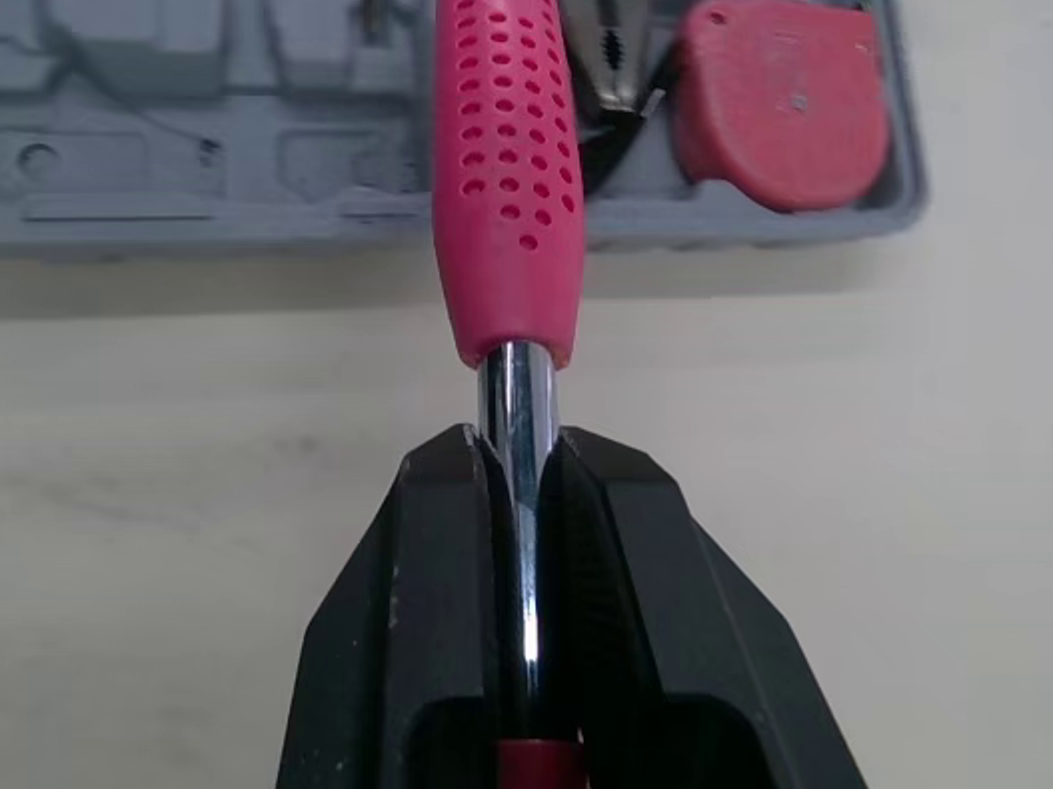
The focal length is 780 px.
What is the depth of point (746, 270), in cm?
19.9
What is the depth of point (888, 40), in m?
0.206
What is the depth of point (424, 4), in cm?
17.2
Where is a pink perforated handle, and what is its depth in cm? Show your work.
Location: (506, 162)
Opposite edges: (436, 135), (574, 135)
Size in the image = 574 - 436 = 138 px
Physical size: about 1.9 cm
Distance from the camera = focal length * physical size / size in the image = 780 * 1.9 / 138 = 10.7 cm
